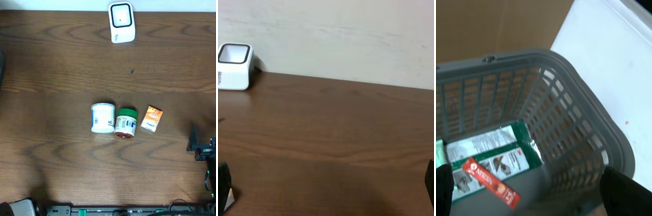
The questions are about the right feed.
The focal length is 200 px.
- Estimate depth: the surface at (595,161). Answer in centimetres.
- Close to 39.2 centimetres.
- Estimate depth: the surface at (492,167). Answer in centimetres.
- Close to 47.6 centimetres.
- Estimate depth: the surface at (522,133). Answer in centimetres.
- Close to 56.0 centimetres.
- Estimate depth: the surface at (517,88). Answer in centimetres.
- Close to 45.4 centimetres.
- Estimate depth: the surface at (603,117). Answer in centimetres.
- Close to 37.1 centimetres.
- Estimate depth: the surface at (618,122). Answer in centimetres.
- Close to 58.1 centimetres.
